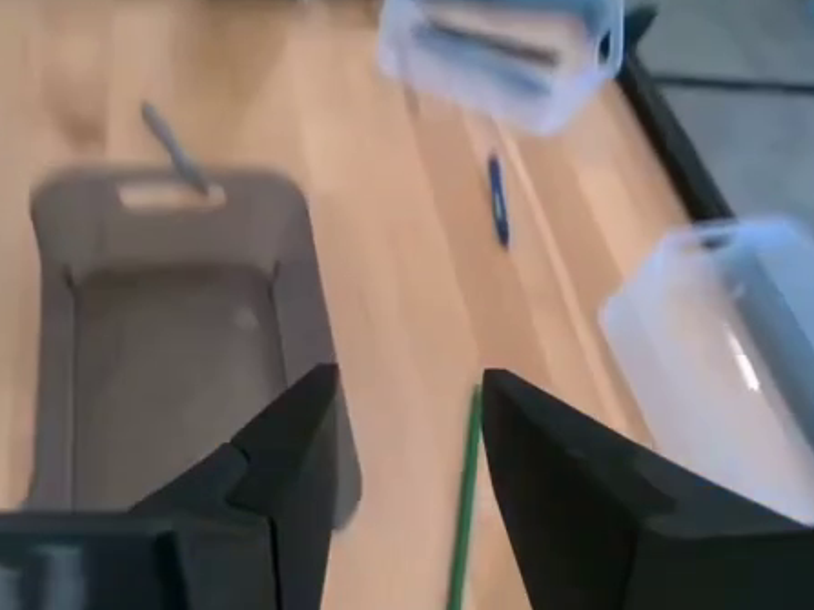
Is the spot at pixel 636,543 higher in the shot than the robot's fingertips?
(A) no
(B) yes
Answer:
A
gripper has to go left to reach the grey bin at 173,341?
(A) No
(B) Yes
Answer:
B
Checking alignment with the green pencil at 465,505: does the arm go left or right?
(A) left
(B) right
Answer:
B
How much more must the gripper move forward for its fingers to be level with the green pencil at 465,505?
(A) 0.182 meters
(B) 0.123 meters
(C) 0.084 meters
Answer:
A
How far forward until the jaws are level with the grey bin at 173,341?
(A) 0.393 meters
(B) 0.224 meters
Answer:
B
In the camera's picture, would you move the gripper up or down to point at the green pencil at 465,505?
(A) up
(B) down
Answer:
B
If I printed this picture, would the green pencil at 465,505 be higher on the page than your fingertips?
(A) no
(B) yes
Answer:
A
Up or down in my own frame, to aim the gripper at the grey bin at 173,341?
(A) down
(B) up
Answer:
A
